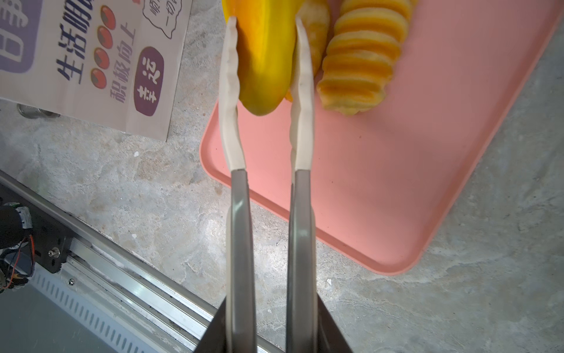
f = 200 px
Camera distance of the orange-yellow bun near x=265, y=55? 9.4 centimetres.
Camera distance of the surface at x=95, y=285? 30.4 centimetres.
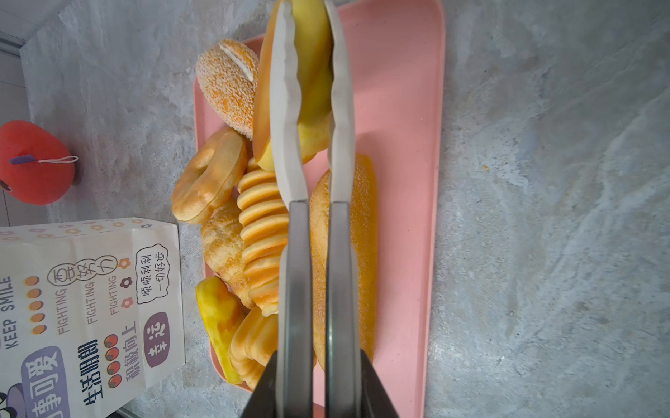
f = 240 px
Camera distance of the ridged roll near x=262, y=225? 21.3 centimetres.
Camera distance of the surface at x=96, y=244? 26.1 centimetres.
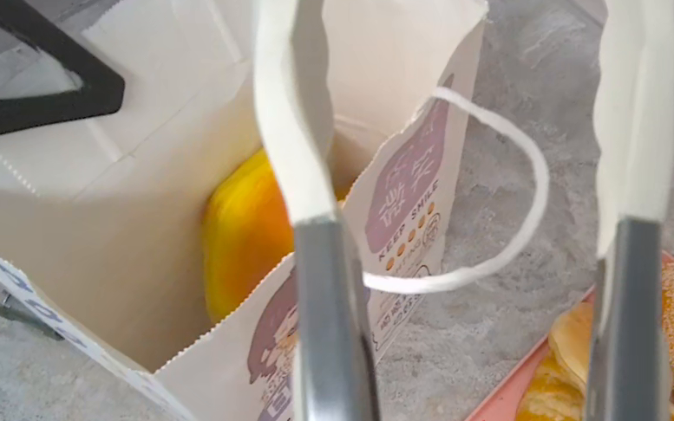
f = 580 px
Camera distance of the surface at x=506, y=378? 44.8 centimetres.
Camera distance of the surface at x=637, y=14? 8.4 centimetres.
